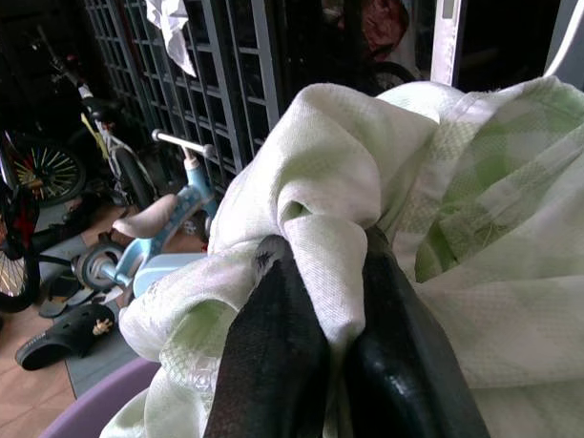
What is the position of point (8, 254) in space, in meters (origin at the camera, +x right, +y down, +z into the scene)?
(-0.923, 0.115, 1.252)

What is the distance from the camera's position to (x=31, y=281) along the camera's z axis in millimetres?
1338

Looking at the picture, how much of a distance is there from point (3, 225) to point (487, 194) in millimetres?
1538

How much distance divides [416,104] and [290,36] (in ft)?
3.19

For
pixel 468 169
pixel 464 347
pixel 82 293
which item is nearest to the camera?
pixel 464 347

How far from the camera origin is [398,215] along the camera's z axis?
0.328 ft

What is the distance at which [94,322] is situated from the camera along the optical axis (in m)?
1.14

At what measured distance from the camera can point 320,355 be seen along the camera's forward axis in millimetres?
57

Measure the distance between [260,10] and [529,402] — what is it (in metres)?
1.00

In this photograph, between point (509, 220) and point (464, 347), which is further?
point (509, 220)

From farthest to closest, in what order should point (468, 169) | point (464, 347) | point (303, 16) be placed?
point (303, 16) → point (468, 169) → point (464, 347)

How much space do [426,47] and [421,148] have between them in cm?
83.3

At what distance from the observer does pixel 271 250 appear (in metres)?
0.08

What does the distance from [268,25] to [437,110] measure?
3.067ft

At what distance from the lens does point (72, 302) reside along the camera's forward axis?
1.29m

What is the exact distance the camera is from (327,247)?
6.5 centimetres

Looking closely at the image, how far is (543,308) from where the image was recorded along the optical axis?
85mm

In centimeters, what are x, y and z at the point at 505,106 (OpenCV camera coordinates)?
(5.7, -3.0, 10.2)

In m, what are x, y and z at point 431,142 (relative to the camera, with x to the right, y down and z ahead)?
(0.036, -0.020, 0.099)

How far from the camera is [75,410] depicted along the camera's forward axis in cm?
31.4

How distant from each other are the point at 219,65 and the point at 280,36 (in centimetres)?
23.2

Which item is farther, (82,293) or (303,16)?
(82,293)

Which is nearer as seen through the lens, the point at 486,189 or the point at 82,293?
the point at 486,189
